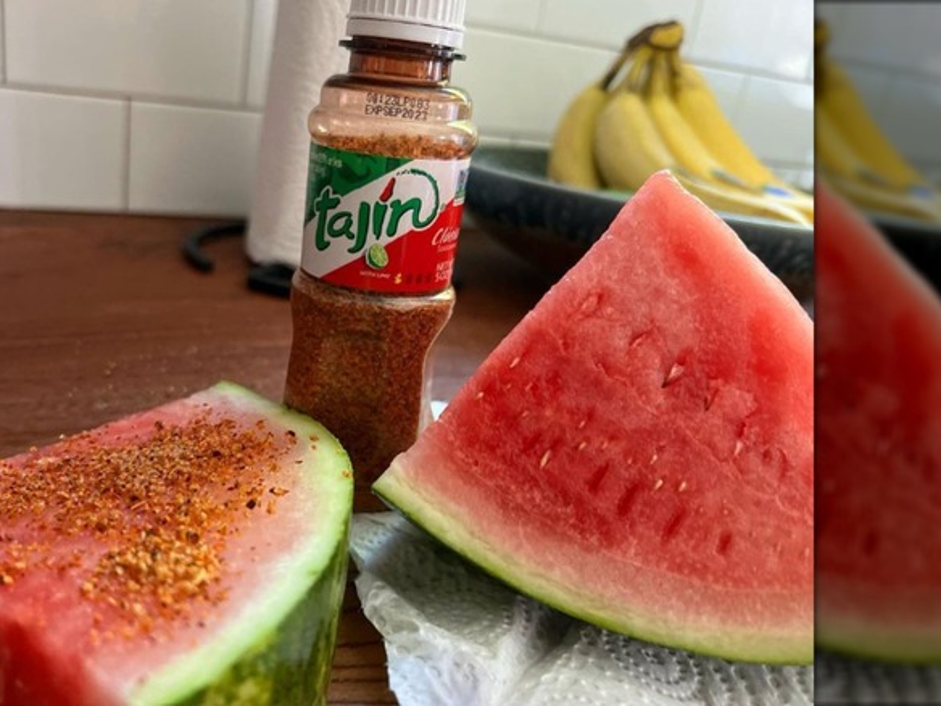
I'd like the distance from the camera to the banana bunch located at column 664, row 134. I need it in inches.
21.9 inches

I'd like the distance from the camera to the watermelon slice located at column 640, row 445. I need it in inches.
12.6 inches

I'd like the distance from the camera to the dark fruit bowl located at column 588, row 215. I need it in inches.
18.6 inches

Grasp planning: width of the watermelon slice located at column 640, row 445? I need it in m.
0.125 meters

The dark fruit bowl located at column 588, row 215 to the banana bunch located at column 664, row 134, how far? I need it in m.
0.109 meters

